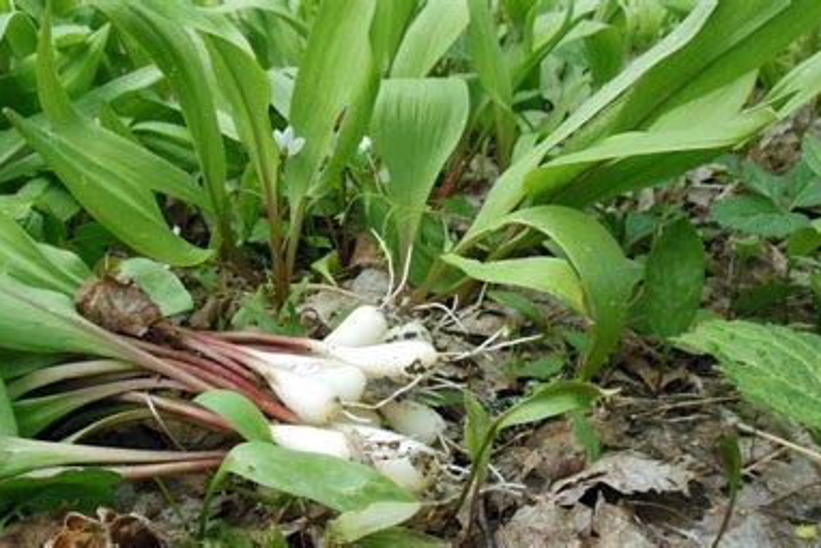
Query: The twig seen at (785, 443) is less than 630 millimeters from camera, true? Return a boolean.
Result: false
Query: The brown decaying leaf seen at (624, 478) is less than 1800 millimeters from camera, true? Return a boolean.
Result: true
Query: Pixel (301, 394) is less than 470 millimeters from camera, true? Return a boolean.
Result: false
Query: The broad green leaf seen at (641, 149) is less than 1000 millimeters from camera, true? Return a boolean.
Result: true
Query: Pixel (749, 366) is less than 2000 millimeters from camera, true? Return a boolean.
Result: true
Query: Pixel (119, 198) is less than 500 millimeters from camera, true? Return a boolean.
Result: false
